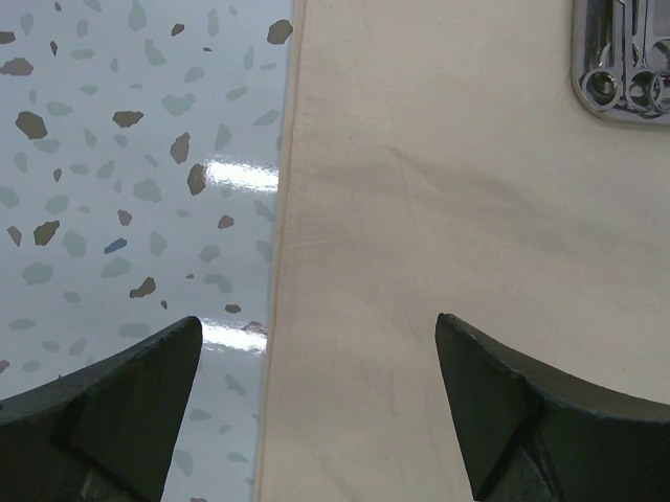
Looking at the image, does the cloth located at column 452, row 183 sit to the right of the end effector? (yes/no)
yes
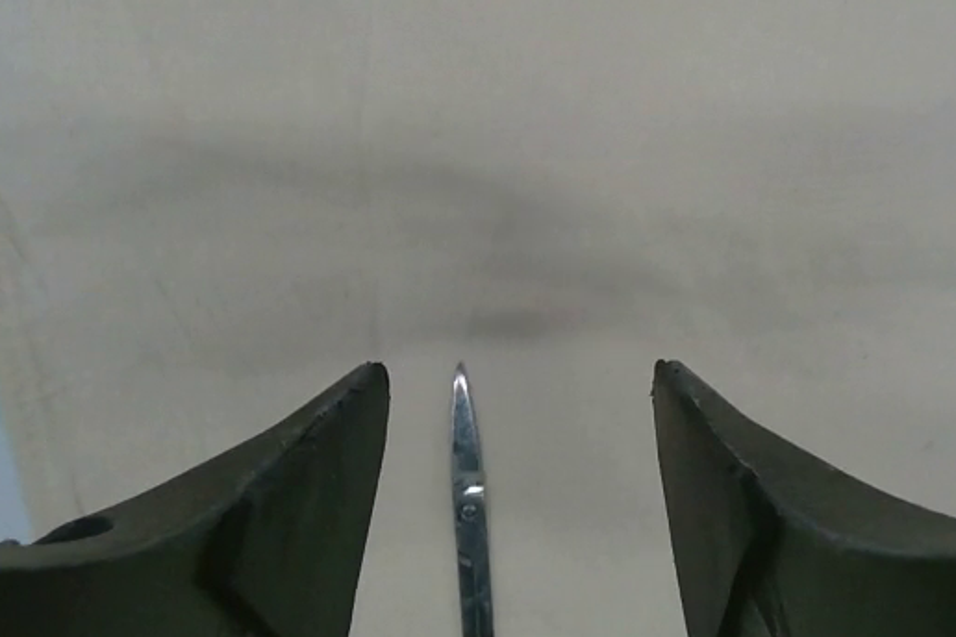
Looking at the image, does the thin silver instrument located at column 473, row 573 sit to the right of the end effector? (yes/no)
no
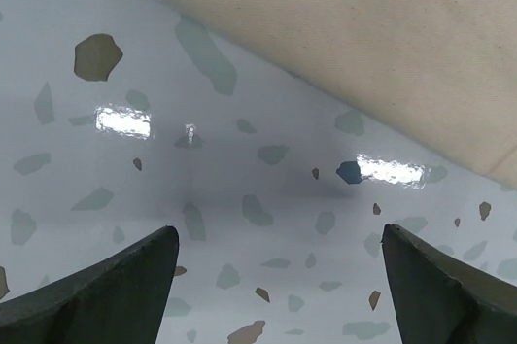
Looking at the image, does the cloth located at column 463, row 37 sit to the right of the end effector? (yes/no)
yes
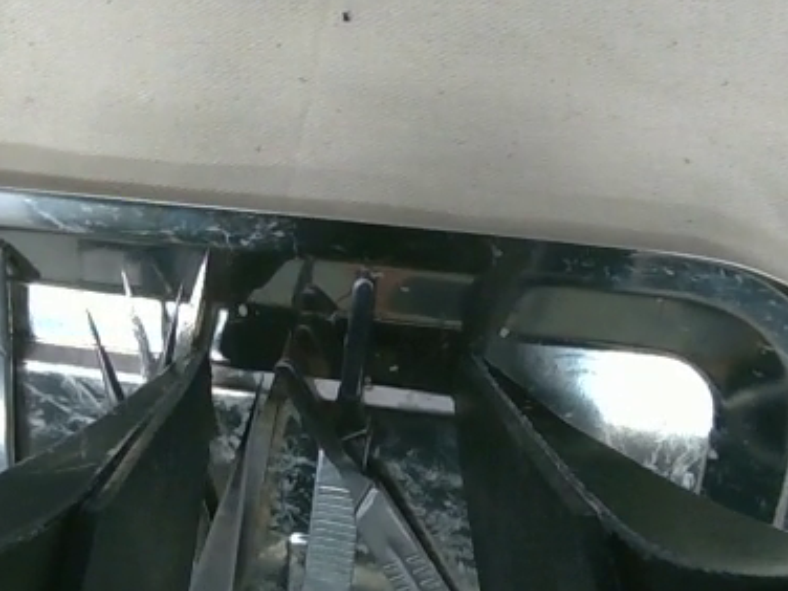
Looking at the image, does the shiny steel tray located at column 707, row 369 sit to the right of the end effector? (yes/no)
yes
